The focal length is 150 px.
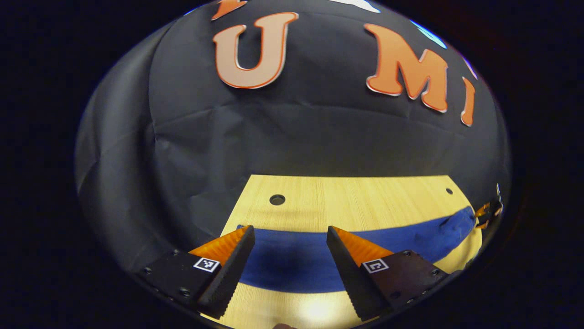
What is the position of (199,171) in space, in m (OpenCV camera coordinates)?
(-0.398, 0.023, 0.544)

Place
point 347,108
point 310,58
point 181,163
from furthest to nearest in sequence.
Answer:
point 181,163 > point 347,108 > point 310,58

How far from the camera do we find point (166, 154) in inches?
17.78

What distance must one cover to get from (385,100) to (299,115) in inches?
9.69

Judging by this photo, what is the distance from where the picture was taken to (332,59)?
0.240 m

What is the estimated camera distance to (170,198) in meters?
0.513

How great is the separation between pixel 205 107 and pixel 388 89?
527 millimetres

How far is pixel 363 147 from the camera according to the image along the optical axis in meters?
0.419

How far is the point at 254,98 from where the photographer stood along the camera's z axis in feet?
1.188

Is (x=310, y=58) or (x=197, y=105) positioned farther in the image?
(x=197, y=105)

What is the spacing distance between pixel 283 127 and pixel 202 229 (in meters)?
0.797

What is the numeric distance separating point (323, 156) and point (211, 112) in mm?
403

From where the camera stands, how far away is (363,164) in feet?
1.547

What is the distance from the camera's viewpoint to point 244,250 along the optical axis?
104 mm

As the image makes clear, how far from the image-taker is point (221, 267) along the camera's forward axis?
64 mm

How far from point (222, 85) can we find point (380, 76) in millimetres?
421

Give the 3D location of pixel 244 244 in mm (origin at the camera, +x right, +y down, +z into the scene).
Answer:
(-41, 78, 108)

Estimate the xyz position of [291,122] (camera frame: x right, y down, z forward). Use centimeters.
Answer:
(0.1, -14.5, 40.5)

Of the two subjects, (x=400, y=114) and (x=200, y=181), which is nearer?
(x=400, y=114)

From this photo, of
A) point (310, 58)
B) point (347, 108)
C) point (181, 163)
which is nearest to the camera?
point (310, 58)

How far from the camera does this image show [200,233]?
689mm

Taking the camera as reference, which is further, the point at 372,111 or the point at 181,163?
the point at 181,163

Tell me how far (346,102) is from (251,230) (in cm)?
37.0
